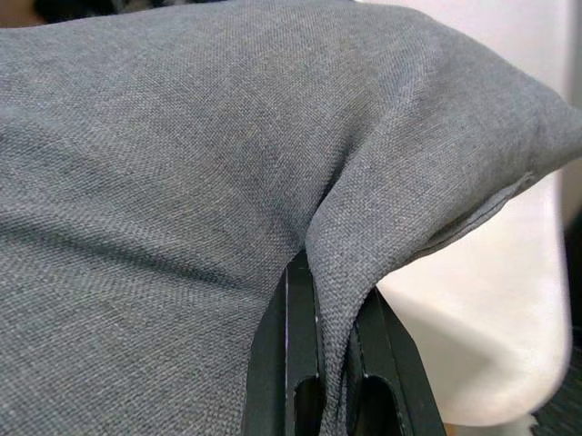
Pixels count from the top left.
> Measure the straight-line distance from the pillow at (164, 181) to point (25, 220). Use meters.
approximately 0.031 meters
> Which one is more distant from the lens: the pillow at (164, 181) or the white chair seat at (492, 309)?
the white chair seat
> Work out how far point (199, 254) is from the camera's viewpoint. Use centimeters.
approximately 9.2 centimeters
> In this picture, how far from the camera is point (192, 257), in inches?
approximately 3.6 inches
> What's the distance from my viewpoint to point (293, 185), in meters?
approximately 0.109 meters
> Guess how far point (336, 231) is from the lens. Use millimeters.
approximately 85 millimeters
